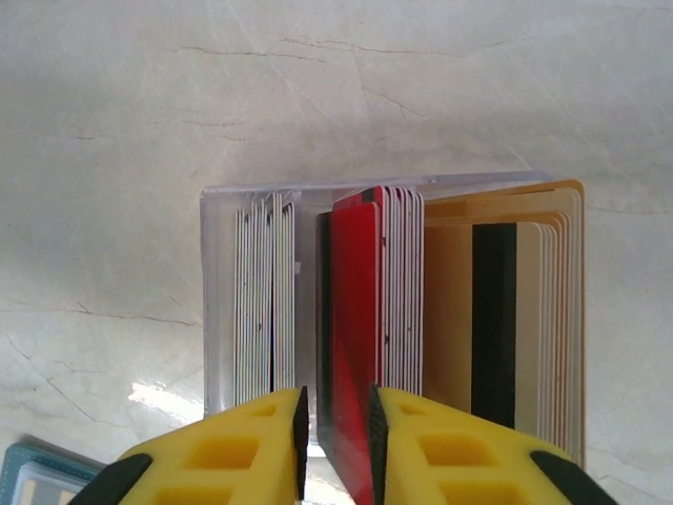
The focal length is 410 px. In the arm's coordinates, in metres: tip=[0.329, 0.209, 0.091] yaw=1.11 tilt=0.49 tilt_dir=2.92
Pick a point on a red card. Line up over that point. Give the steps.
Red card: pixel (352, 337)
Going straight down, the gripper lands at: (348, 381)
Gap right in the picture ~ 0.001 m
Gap up in the picture ~ 0.013 m
Picture right, in the arm's axes = (cos(yaw), sin(yaw)) = (cos(1.11), sin(1.11)) = (0.445, 0.896)
Picture up, in the arm's axes = (-sin(yaw), cos(yaw)) = (-0.896, 0.445)
Move = gap right * picture right + gap up * picture up = 0.001 * (0.445, 0.896) + 0.013 * (-0.896, 0.445) = (-0.011, 0.007) m
Target = tip + move = (0.329, 0.209) + (-0.011, 0.007) = (0.318, 0.216) m
Distance to move = sqrt((-0.011)**2 + 0.007**2) = 0.013 m
Lined up already (within 0.02 m)? 0.013 < 0.02, so yes
